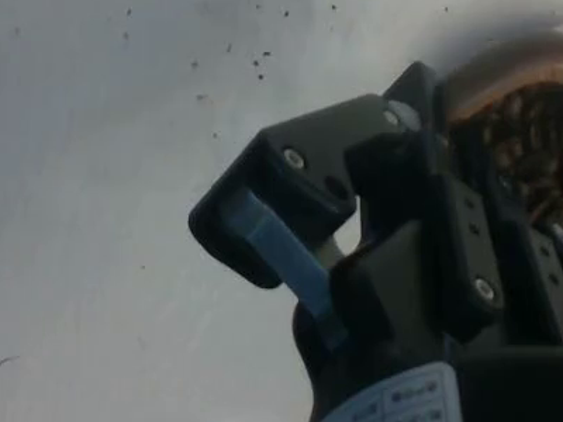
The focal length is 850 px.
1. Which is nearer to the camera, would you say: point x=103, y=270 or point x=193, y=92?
Of point x=103, y=270 and point x=193, y=92, the one in front from the camera's view is point x=193, y=92.
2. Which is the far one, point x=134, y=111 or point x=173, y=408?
In this photo, of point x=134, y=111 and point x=173, y=408, the more distant one is point x=173, y=408.
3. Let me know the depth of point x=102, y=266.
From the lens, point x=102, y=266 is about 19.6 in away.
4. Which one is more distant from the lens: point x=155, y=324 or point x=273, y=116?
Comparing how far point x=155, y=324 and point x=273, y=116 are from the camera, the farther is point x=155, y=324.
